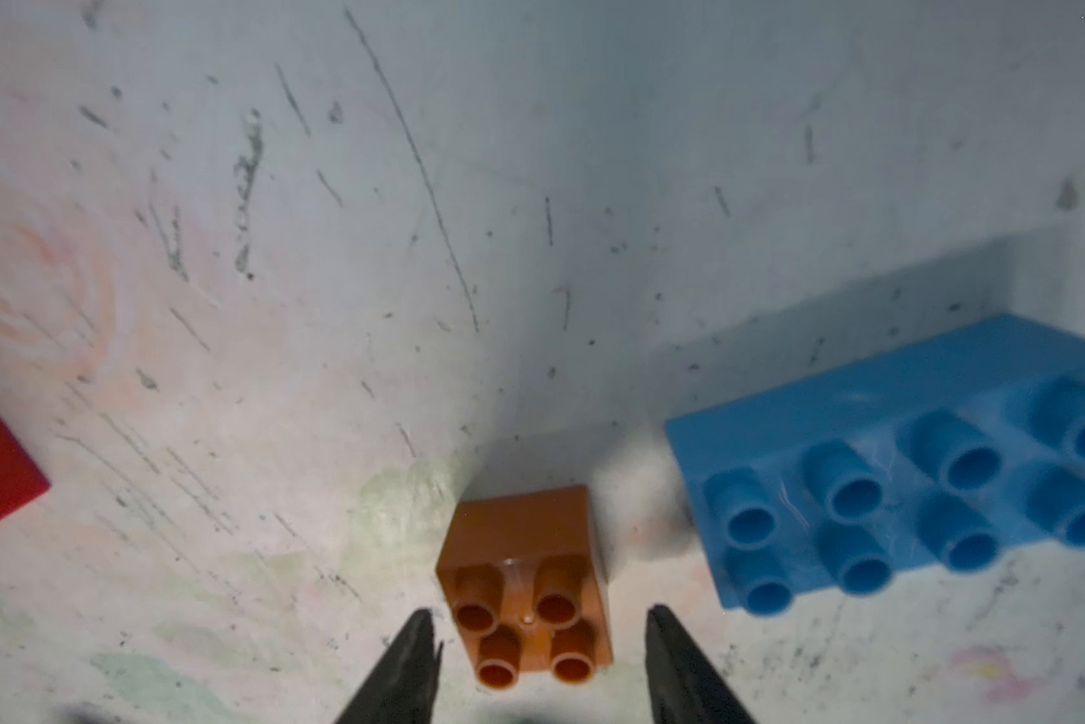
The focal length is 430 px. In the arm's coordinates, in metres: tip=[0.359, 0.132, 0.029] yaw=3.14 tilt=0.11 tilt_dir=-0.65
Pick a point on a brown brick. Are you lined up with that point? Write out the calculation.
Brown brick: at (521, 533)
Spot straight below the gripper: (534, 624)
Offset right in the picture ≈ -0.002 m
Offset up in the picture ≈ 0.021 m
Picture right, in the arm's axes = (cos(yaw), sin(yaw)) = (cos(3.14), sin(3.14)) = (-1.000, 0.002)
Picture up, in the arm's axes = (-sin(yaw), cos(yaw)) = (-0.002, -1.000)
Move = offset right × picture right + offset up × picture up = -0.002 × (-1.000, 0.002) + 0.021 × (-0.002, -1.000) = (0.002, -0.021) m
Target = tip + move = (0.359, 0.132) + (0.002, -0.021) = (0.361, 0.111) m
Distance to move = √(0.002² + (-0.021)²) = 0.021 m
Lined up (within 0.02 m)? 0.021 ≥ 0.02, so no
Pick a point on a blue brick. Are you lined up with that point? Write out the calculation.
Blue brick: at (909, 458)
Spot straight below the gripper: (534, 624)
Offset right in the picture ≈ 0.063 m
Offset up in the picture ≈ 0.044 m
Picture right, in the arm's axes = (cos(yaw), sin(yaw)) = (cos(3.14), sin(3.14)) = (-1.000, 0.002)
Picture up, in the arm's axes = (-sin(yaw), cos(yaw)) = (-0.002, -1.000)
Move = offset right × picture right + offset up × picture up = 0.063 × (-1.000, 0.002) + 0.044 × (-0.002, -1.000) = (-0.063, -0.044) m
Target = tip + move = (0.359, 0.132) + (-0.063, -0.044) = (0.296, 0.088) m
Distance to move = √((-0.063)² + (-0.044)²) = 0.077 m
Lined up (within 0.02 m)? 0.077 ≥ 0.02, so no
